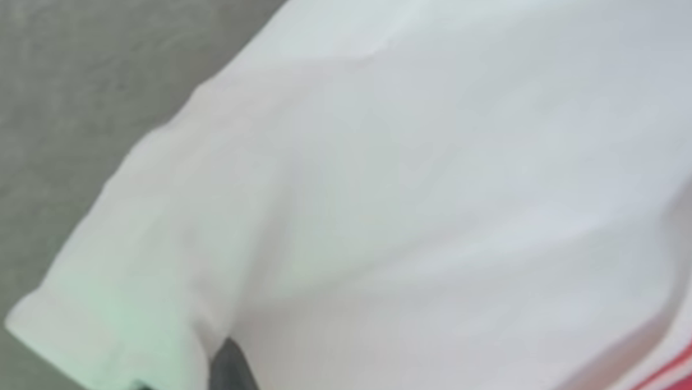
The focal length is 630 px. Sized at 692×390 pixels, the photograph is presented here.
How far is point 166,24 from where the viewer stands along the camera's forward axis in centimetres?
13.6

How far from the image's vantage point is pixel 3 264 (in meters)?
0.132

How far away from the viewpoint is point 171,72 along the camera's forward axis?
136 millimetres

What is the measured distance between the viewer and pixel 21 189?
0.132 metres

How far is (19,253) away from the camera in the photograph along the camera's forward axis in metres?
0.133

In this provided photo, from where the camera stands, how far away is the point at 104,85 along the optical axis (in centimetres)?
13.4

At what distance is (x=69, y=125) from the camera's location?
13.4 centimetres
